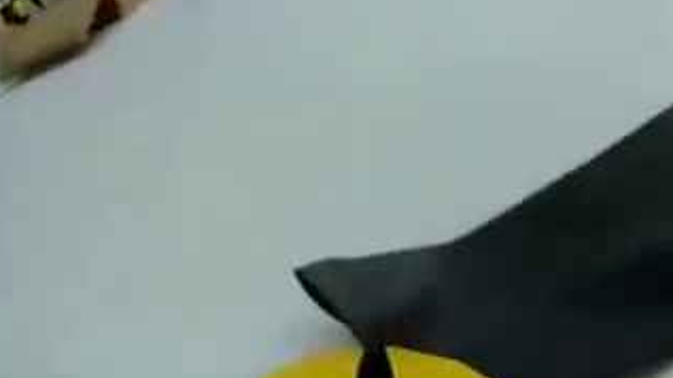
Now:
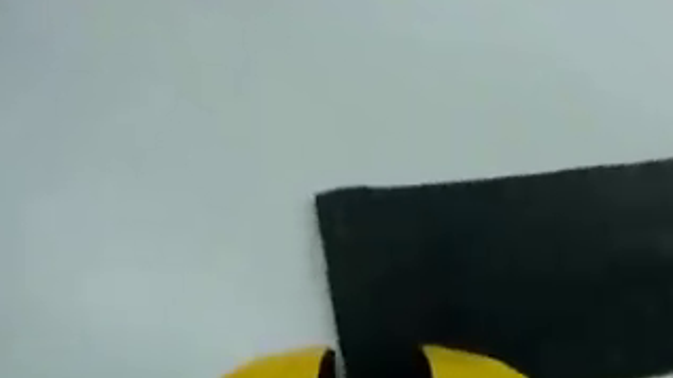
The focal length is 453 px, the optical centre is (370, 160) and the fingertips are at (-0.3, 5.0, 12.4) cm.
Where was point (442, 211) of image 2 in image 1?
[416, 265]
